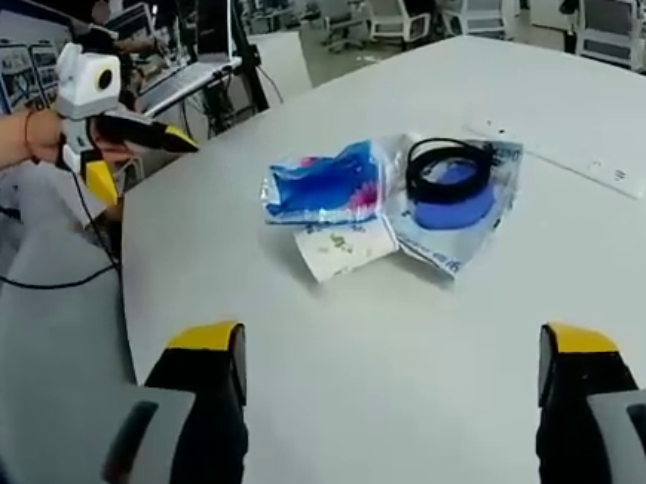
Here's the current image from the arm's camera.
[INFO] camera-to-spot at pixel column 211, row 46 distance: 0.639 meters
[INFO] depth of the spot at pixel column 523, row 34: 3.140 meters
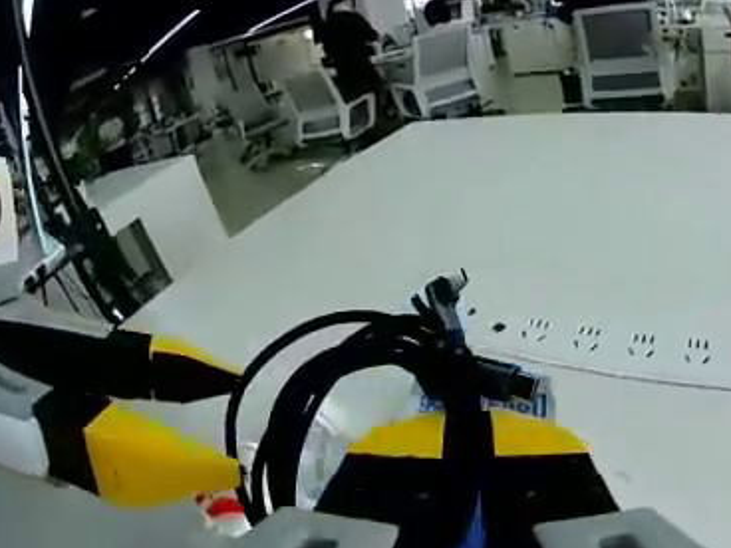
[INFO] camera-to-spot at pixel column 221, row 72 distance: 5.020 meters
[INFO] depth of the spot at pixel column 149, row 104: 4.727 meters
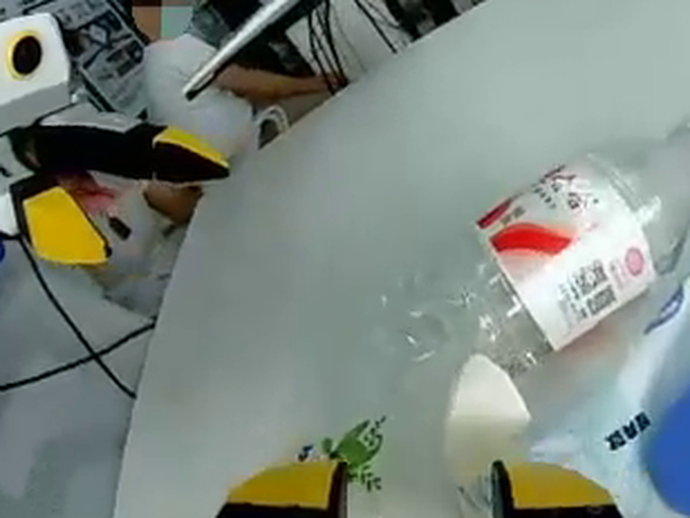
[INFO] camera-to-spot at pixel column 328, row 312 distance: 0.297 meters
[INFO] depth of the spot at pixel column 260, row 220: 0.464 meters
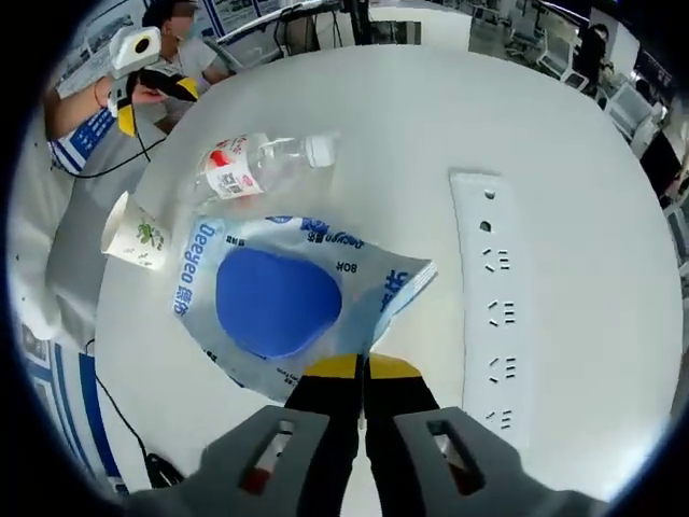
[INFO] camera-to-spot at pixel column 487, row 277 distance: 0.150 meters
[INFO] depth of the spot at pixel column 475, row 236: 0.164 meters
